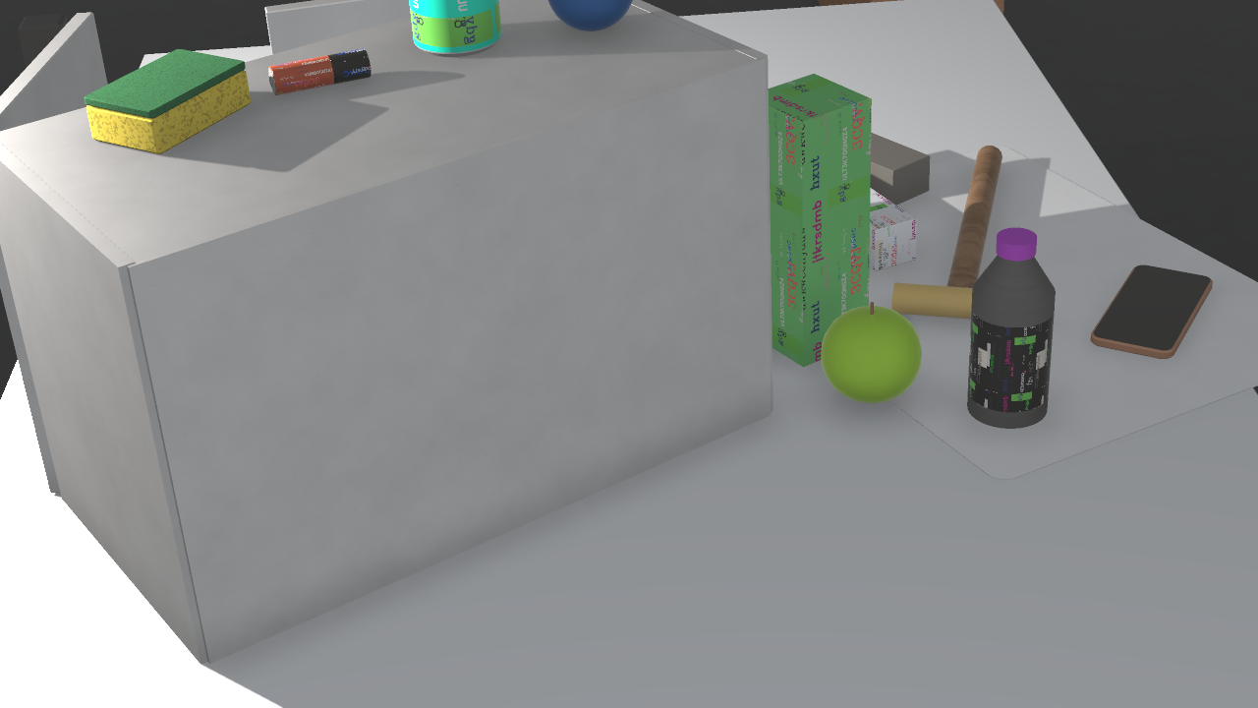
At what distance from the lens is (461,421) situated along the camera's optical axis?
1347mm

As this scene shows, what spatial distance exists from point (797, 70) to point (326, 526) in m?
1.029

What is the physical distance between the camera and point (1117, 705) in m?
1.218

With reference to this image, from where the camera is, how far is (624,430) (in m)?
1.445

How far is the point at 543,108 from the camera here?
4.344 ft

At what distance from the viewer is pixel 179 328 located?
118.4 centimetres

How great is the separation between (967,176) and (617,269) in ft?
2.068

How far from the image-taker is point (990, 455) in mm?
1468

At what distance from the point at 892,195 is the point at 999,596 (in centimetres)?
60.8

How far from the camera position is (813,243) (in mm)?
1543

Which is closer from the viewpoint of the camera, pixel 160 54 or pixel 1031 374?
pixel 1031 374

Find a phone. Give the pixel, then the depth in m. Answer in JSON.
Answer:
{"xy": [1152, 312], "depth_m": 1.628}

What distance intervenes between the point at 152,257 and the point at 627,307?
374 millimetres

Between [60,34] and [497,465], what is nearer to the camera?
[497,465]

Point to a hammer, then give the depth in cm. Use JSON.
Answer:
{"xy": [964, 253], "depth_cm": 170.1}

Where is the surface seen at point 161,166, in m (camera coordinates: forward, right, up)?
(1.272, -0.310, 0.124)

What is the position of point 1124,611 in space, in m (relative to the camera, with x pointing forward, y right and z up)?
(1.299, 0.336, -0.174)

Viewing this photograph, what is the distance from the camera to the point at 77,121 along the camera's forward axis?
1.347 meters
